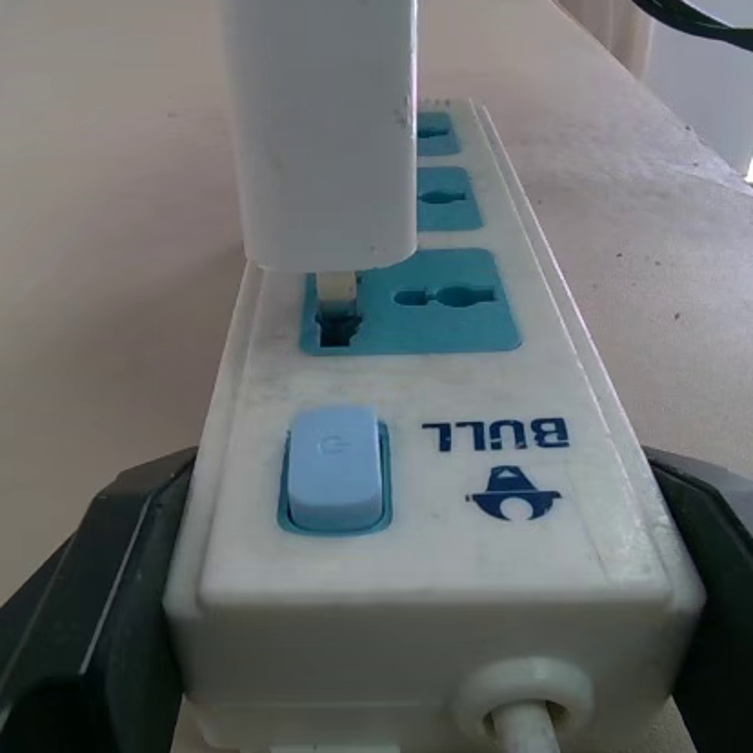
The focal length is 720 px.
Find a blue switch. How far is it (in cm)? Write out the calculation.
Pixel: (337, 471)
Edges: (284, 469), (384, 469)
Apparent span = 384 - 284 = 100 px
True span ≈ 1.2 cm
Depth = focal length × true span / apparent span = 720 × 1.2 / 100 = 8.6 cm
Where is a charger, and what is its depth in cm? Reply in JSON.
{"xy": [315, 126], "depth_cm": 8.4}
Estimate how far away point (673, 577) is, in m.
0.075
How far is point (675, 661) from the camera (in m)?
0.078
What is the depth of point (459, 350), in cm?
10.9
